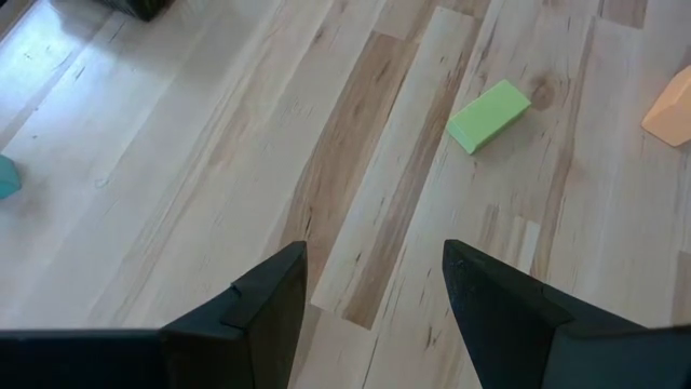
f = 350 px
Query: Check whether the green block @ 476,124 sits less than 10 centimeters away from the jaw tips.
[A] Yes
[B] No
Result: [B]
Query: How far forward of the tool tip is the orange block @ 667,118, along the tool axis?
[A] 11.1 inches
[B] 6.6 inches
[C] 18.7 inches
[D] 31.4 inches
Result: [B]
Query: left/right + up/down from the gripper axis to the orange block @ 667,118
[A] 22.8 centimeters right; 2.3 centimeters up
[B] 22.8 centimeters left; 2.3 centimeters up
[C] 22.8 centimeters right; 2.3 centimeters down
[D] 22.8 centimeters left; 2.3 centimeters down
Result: [A]
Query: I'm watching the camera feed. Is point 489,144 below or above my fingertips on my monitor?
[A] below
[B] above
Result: [B]
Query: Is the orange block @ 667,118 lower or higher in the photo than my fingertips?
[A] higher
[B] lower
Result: [A]
